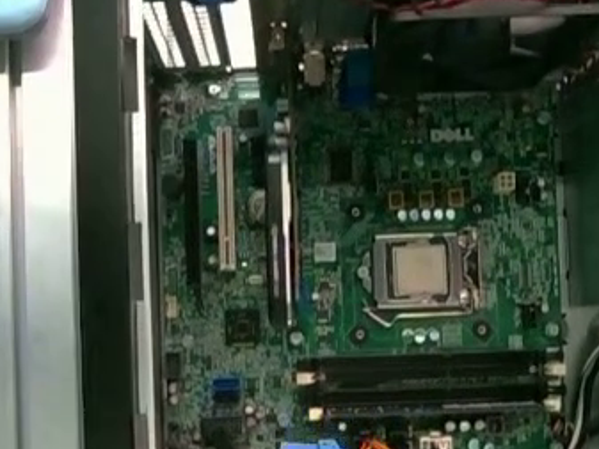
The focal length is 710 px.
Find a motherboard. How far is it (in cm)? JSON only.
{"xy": [361, 256], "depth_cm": 43.0}
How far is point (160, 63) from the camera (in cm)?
41.2
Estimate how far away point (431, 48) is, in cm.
33.5
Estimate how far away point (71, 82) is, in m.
0.277
